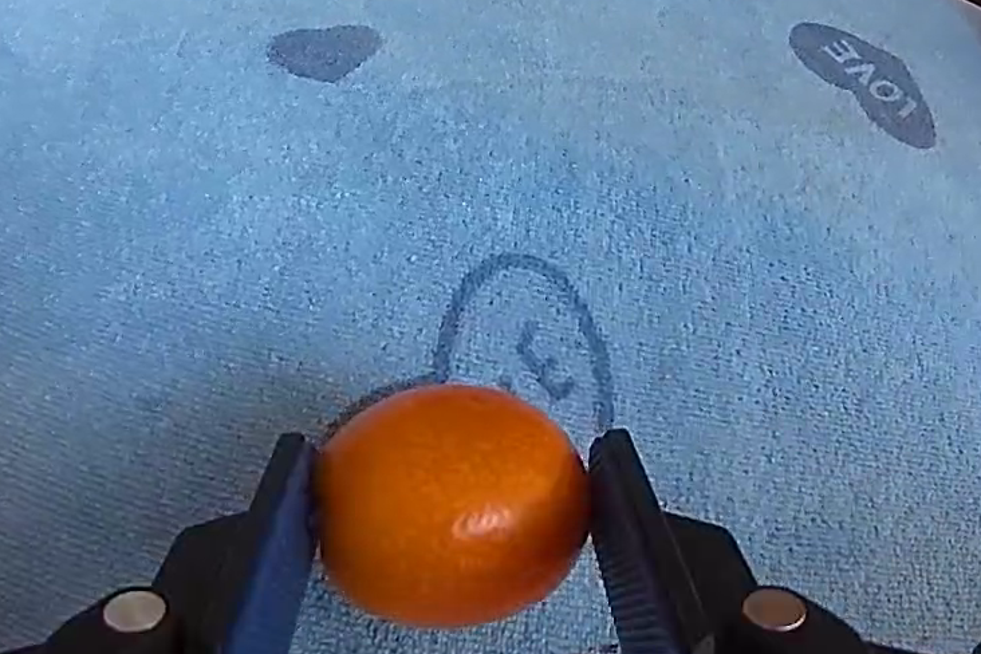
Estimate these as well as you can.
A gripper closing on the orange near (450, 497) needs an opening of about 37 millimetres.
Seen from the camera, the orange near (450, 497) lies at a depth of 104 millimetres.
